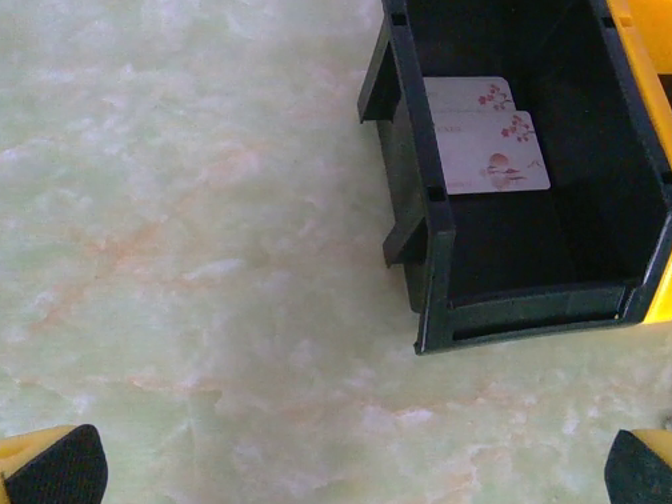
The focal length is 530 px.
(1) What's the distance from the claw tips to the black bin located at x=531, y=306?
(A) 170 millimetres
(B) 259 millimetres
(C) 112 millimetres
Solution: A
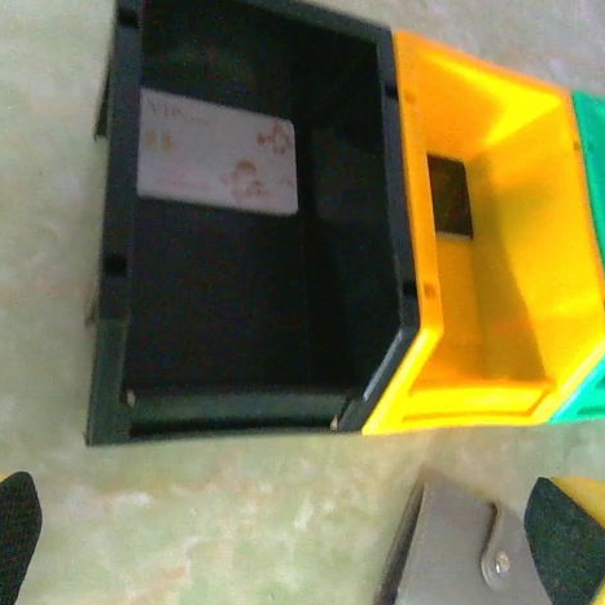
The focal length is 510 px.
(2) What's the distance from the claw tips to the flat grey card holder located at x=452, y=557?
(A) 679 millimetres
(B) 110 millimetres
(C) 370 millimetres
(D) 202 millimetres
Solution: D
